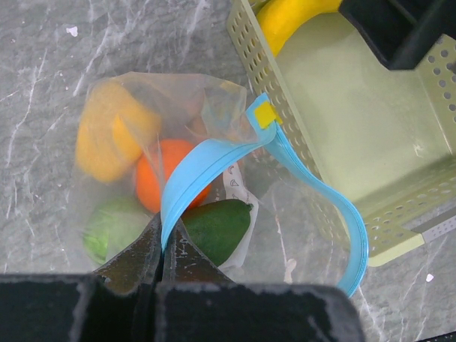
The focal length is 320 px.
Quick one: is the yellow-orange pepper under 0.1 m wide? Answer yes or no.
Yes.

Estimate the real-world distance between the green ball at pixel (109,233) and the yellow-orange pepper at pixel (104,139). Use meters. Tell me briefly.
It comes to 0.085 m.

